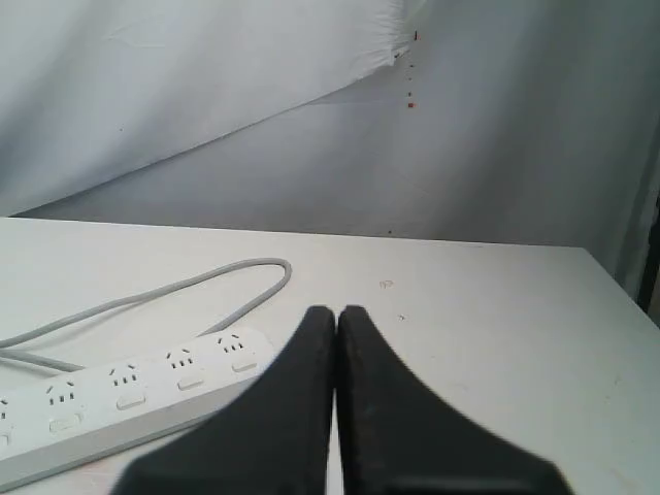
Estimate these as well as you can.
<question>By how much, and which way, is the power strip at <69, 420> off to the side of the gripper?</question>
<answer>left 17.2 cm</answer>
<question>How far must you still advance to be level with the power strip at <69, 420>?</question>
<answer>17.6 cm</answer>
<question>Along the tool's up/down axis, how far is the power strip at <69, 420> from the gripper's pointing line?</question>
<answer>down 16.7 cm</answer>
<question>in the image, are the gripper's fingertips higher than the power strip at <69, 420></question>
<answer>yes</answer>
